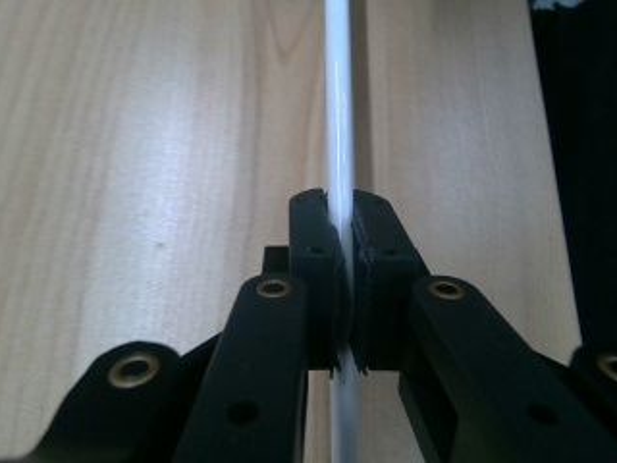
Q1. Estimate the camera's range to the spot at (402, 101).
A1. It's roughly 154 mm from the lens.

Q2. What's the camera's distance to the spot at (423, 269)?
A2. Approximately 84 mm.

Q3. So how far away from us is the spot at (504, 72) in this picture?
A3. Maybe 160 mm.

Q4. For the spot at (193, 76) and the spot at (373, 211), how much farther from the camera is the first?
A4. Depth difference is 53 mm.

